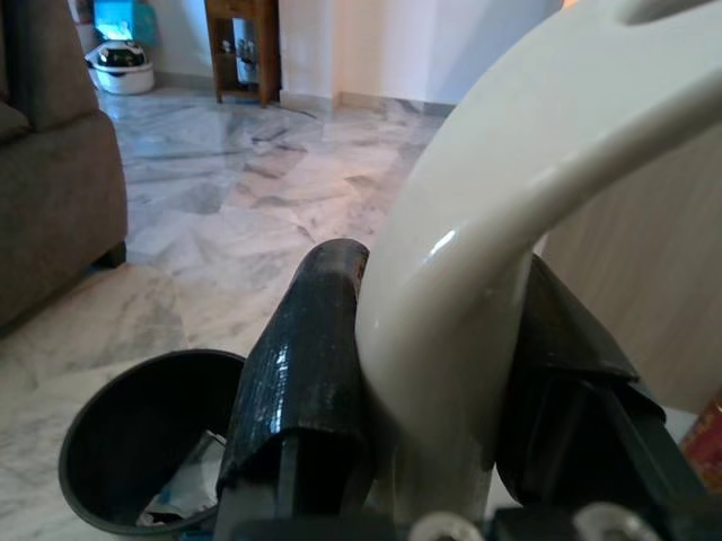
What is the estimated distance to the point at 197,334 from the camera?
116.5 cm

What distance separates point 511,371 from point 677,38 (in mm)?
46

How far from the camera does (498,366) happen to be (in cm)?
6.0

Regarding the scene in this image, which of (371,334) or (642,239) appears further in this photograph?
(642,239)

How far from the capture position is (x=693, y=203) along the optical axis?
796 mm

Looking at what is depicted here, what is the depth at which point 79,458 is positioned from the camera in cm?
61.6

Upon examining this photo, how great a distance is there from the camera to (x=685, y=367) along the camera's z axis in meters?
0.934

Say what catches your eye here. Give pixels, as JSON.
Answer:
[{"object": "dustpan handle", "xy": [496, 247]}]

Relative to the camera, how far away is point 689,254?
831mm

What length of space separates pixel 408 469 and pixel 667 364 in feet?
3.593

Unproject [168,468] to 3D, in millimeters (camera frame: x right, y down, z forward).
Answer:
(-333, 350, 797)

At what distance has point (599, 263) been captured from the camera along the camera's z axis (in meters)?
0.883

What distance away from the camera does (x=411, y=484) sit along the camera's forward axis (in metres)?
0.067

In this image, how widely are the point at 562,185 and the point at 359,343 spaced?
0.034 meters

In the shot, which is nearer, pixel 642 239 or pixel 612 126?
pixel 612 126

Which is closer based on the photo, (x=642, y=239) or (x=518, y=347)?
(x=518, y=347)

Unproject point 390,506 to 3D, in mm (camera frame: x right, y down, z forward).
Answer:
(5, 37, 70)
